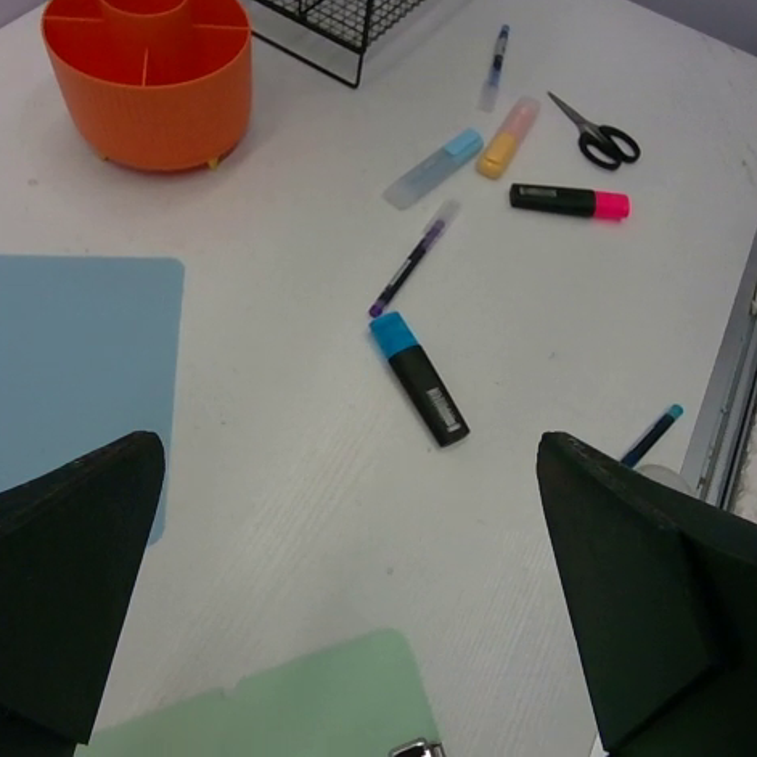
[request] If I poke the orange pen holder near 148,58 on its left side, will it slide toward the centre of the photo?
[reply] Yes
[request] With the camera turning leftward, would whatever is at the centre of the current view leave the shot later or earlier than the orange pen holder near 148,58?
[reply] Earlier
